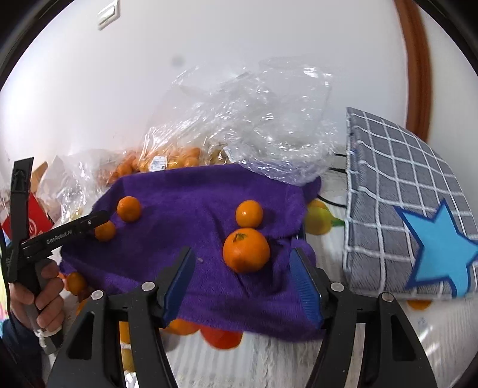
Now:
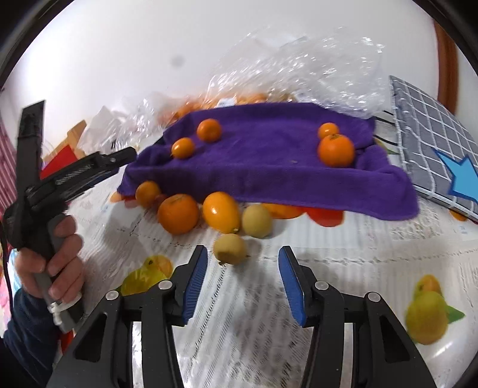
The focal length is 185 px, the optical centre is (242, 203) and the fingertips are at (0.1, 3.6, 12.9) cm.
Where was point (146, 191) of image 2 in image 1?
[72, 282]
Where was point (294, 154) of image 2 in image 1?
[204, 247]
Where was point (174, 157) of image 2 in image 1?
[98, 240]
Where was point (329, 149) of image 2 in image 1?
[234, 255]
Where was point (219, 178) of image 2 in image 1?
[124, 283]
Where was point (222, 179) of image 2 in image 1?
[127, 283]
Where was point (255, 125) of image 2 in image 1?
[178, 197]
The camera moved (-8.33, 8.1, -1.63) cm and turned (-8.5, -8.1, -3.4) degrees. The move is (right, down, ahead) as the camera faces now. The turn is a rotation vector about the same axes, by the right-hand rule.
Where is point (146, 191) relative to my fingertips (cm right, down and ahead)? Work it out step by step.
Same point in image 1: (72, 282)
Lens distortion: too large to triangulate
Depth by eye ≈ 20.1 cm
Right of the camera ≈ -11.5 cm
Down from the camera ≈ -1.5 cm
From the fingertips = (right, down, depth) - fingertips = (-11.5, -1.5, 20.1) - (0.1, 3.6, 12.9) = (-11.6, -5.1, 7.2) cm
Between the fingers? no
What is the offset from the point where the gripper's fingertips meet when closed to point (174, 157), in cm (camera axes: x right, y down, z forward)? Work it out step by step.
Same point in image 1: (98, 240)
Lens distortion: too large to triangulate
Depth by eye ≈ 28.2 cm
Right of the camera ≈ -11.2 cm
Down from the camera ≈ -7.5 cm
From the fingertips = (right, down, depth) - fingertips = (-11.2, -7.5, 28.2) - (0.1, 3.6, 12.9) = (-11.3, -11.1, 15.3) cm
Between the fingers? no
